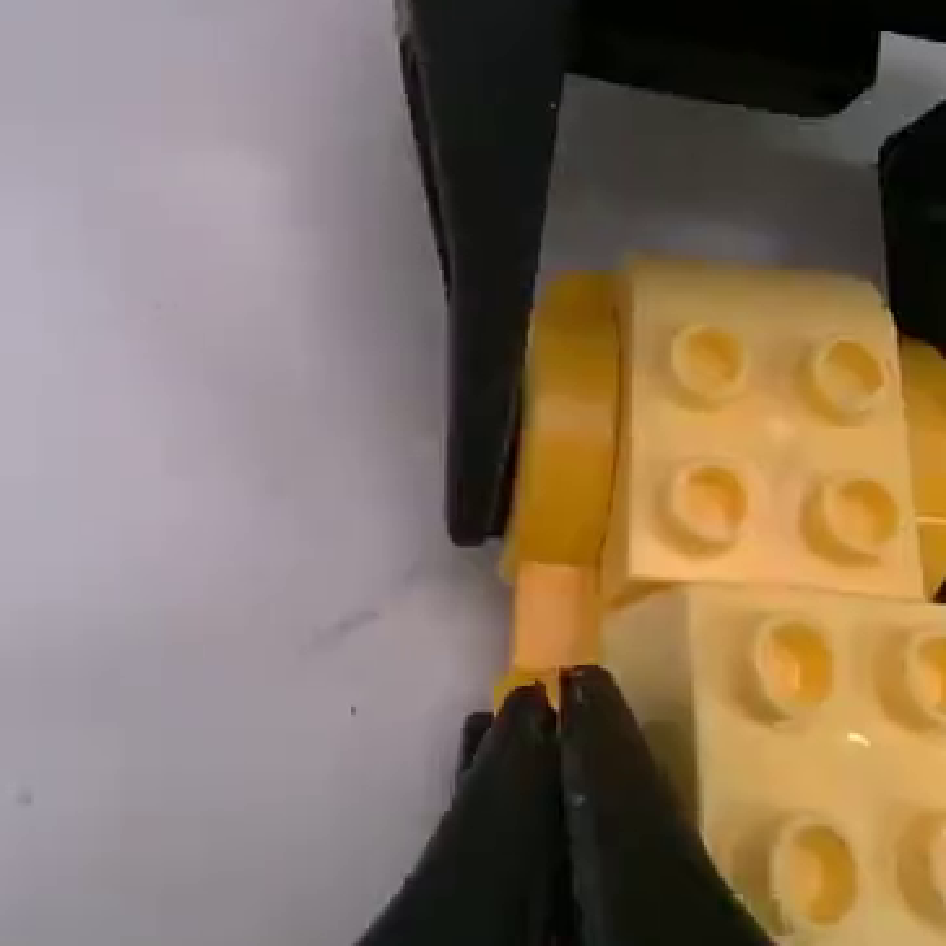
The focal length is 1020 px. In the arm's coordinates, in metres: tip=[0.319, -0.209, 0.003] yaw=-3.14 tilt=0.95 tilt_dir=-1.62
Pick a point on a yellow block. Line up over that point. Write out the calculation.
Yellow block: pixel (762, 456)
Where the gripper would land: (538, 781)
Gap right in the image ~ 0.021 m
Gap up in the image ~ 0.029 m
Image right, in the arm's axes = (cos(yaw), sin(yaw)) = (cos(-3.14), sin(-3.14)) = (-1.000, -0.002)
Image up, in the arm's axes = (-sin(yaw), cos(yaw)) = (0.002, -1.000)
Move = gap right * image right + gap up * image up = 0.021 * (-1.000, -0.002) + 0.029 * (0.002, -1.000) = (-0.021, -0.029) m
New position = tip + move = (0.319, -0.209) + (-0.021, -0.029) = (0.298, -0.238) m
Distance to move = sqrt((-0.021)**2 + (-0.029)**2) = 0.036 m
Already lined up (within 0.02 m)? 0.036 >= 0.02, so no
